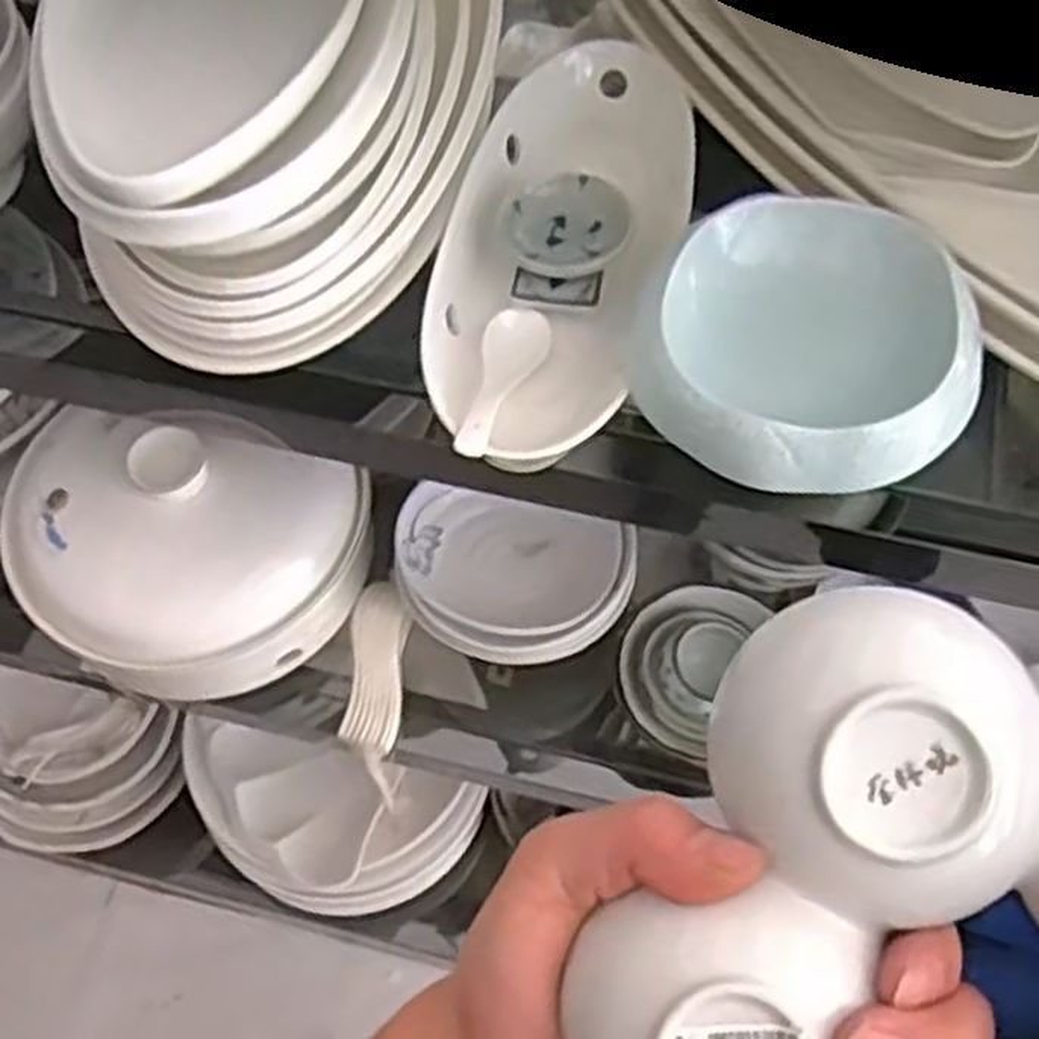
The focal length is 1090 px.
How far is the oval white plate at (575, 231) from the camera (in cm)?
69.2
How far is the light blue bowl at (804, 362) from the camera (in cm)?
60.2
